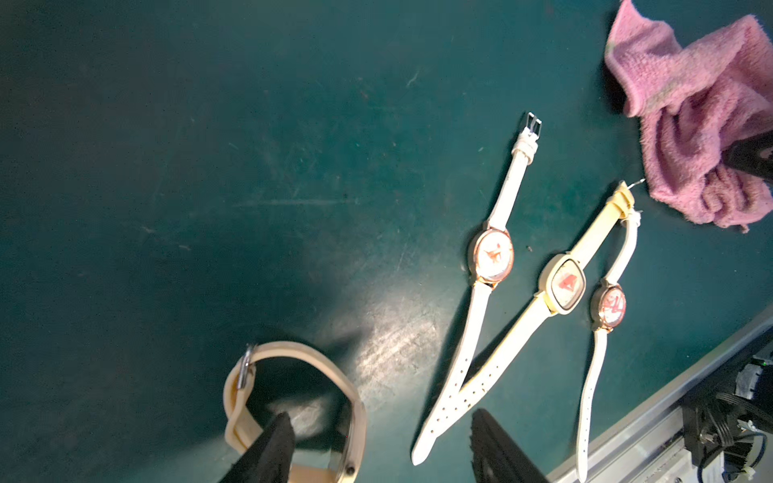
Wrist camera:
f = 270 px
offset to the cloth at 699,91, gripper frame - Right 23.8 cm / up 10.4 cm / forward 17.3 cm.
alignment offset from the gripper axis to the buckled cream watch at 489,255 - Right 6.2 cm / up 2.1 cm.
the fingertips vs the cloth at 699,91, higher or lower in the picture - Lower.
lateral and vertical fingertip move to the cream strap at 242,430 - Left 5.8 cm / down 2.0 cm.
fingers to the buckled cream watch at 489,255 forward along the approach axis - 7.8 cm.
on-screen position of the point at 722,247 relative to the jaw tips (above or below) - Above.
